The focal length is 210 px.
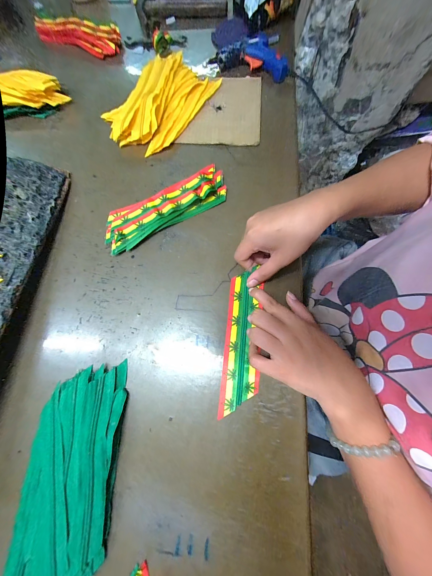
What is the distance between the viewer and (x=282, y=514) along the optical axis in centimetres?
23.0

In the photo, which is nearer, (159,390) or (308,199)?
(308,199)

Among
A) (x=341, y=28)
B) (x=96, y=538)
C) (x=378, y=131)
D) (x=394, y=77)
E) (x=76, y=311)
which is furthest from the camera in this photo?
(x=378, y=131)

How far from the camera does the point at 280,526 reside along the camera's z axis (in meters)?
0.227

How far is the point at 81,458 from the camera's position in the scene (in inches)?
8.76

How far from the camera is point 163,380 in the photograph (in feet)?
0.863

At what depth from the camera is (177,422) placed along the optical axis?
252 millimetres

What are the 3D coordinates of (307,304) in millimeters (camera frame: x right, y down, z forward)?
(160, 29, 372)

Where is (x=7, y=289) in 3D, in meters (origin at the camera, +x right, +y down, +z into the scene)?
(-0.262, 0.002, 0.269)

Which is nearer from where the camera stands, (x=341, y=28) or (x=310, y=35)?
(x=341, y=28)

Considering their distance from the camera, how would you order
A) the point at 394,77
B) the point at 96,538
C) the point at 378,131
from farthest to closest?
1. the point at 378,131
2. the point at 394,77
3. the point at 96,538

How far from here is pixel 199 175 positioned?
0.322 m

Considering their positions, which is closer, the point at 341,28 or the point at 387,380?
the point at 387,380

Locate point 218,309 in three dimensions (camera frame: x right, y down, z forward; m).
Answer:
(0.003, 0.029, 0.287)

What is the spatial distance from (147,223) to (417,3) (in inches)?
19.01

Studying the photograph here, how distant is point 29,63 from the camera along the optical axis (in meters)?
0.451

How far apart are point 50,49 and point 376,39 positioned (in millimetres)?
626

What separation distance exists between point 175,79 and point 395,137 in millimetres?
613

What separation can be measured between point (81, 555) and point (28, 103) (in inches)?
25.02

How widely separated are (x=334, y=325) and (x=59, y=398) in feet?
1.207

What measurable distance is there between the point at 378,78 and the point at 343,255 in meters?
0.309

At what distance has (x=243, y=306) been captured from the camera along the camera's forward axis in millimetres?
287

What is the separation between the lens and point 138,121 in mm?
352
